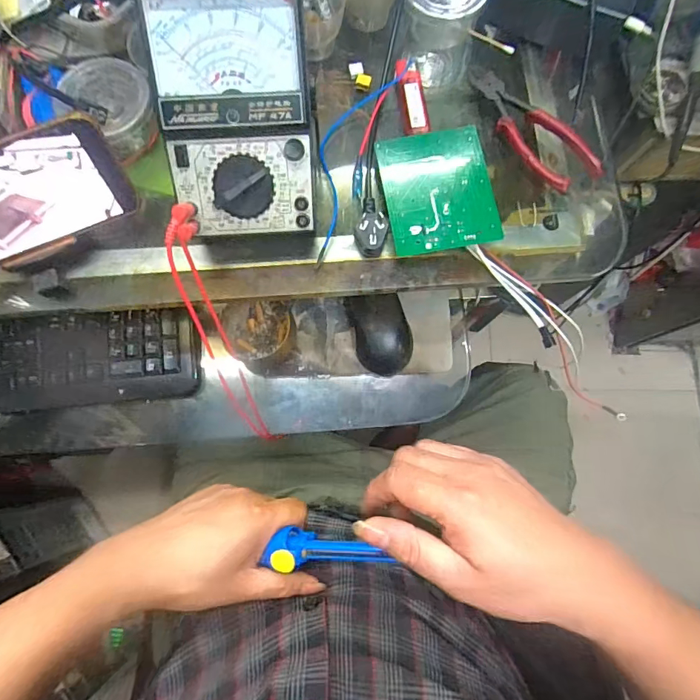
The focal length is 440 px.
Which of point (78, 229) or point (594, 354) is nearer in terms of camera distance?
point (78, 229)

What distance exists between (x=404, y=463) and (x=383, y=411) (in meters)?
0.20

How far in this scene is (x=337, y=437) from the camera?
2.003ft

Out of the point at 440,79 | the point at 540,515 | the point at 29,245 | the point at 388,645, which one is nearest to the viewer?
the point at 540,515

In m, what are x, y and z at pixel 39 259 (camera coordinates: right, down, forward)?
(-0.261, -0.076, 0.366)

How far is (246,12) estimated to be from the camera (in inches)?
11.90

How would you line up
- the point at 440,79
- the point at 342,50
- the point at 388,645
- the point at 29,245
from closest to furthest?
1. the point at 388,645
2. the point at 29,245
3. the point at 342,50
4. the point at 440,79

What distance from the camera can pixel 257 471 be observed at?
551 millimetres

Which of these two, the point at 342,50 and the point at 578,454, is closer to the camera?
the point at 342,50

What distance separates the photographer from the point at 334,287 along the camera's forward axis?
1.271ft

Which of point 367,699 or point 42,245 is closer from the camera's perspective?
point 367,699

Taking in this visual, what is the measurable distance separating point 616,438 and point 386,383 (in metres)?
1.19

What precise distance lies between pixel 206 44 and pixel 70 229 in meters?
0.18

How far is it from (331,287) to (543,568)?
0.26 m

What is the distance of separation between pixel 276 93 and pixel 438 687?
1.428 feet

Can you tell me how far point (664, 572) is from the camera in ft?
4.06

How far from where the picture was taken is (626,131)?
50.4 centimetres

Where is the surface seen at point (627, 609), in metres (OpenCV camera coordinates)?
(0.164, 0.153, 0.257)

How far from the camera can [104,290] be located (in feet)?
1.24

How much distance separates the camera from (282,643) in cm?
31.2

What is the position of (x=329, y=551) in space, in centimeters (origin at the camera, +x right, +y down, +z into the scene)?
(-1.6, 15.9, 34.3)

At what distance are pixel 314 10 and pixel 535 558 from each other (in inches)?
19.66

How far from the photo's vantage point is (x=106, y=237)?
37.8 centimetres
